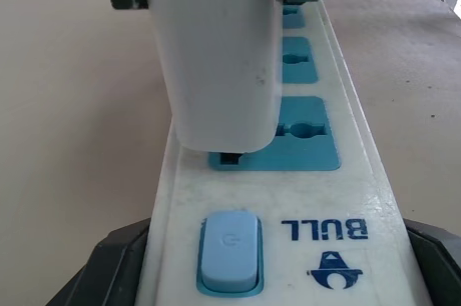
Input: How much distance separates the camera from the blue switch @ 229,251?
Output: 7.6 centimetres
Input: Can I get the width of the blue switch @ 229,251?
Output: 1.3 centimetres
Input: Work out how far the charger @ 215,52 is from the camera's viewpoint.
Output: 7.4 centimetres
